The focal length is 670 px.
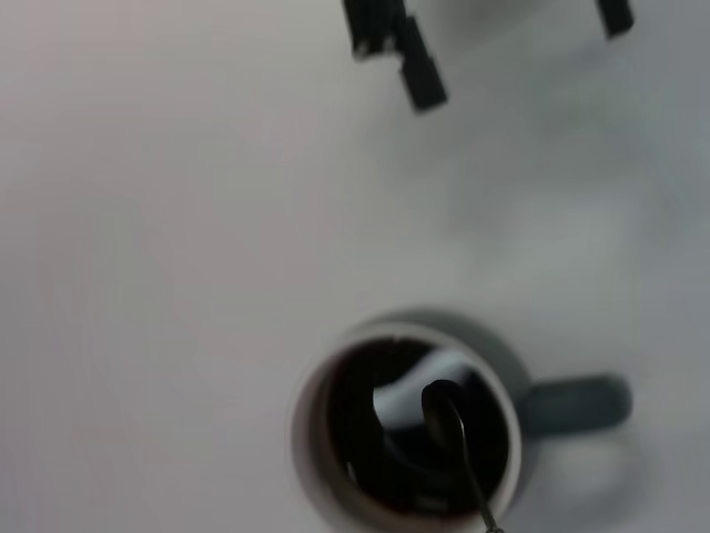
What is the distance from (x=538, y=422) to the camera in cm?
22.9

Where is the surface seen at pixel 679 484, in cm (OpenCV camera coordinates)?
(13.5, 8.8, 27.8)

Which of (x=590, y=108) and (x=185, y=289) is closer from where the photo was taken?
(x=590, y=108)

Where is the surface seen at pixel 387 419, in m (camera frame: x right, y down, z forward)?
(0.017, 0.063, 0.283)

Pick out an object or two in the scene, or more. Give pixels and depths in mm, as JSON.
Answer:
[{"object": "cup", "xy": [406, 429], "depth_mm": 281}]

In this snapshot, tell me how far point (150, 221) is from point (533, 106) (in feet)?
0.644

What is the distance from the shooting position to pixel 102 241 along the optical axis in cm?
35.7

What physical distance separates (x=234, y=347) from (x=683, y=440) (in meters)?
0.203

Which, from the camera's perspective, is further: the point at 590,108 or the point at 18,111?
the point at 18,111

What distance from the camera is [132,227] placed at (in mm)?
353

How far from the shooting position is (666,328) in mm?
283

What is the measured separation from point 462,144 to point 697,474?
0.557 feet

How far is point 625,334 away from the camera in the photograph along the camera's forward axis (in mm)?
287

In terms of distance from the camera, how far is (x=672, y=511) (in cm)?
27.7

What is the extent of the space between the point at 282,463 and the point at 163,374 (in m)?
0.076

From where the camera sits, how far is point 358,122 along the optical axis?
32.4 cm

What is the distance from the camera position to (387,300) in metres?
0.314
